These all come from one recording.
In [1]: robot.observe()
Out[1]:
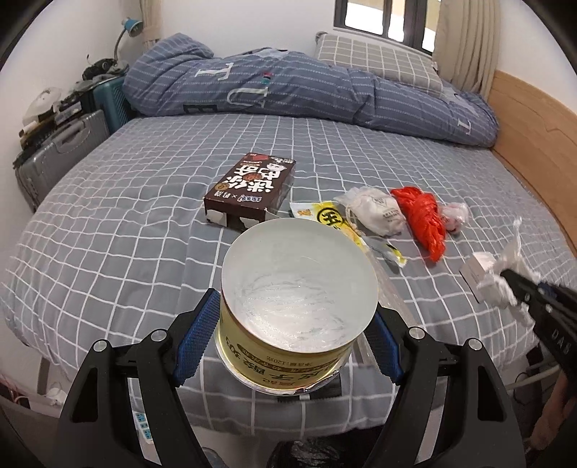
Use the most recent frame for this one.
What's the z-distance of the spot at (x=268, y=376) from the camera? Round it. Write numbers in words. Nine centimetres
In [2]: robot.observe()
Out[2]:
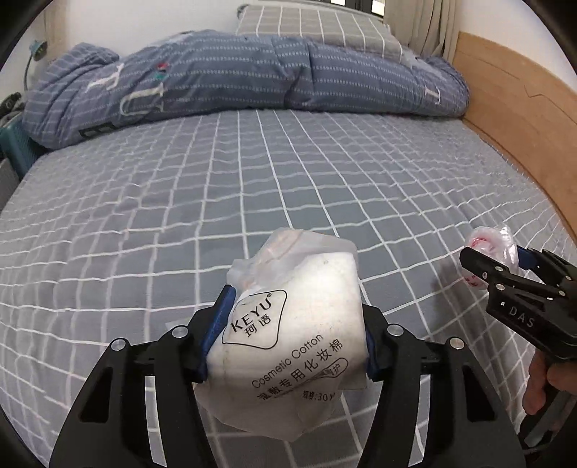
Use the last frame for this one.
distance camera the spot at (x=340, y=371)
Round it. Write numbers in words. Seven centimetres
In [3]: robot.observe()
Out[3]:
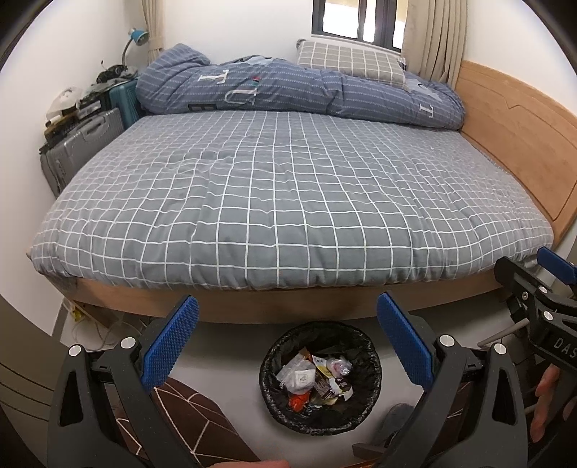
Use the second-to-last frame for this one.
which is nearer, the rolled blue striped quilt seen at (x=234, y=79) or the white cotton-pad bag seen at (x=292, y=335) The white cotton-pad bag
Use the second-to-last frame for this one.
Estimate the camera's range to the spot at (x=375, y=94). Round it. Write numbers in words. Fifty-three centimetres
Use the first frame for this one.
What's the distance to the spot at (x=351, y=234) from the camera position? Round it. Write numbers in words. Thirty-one centimetres
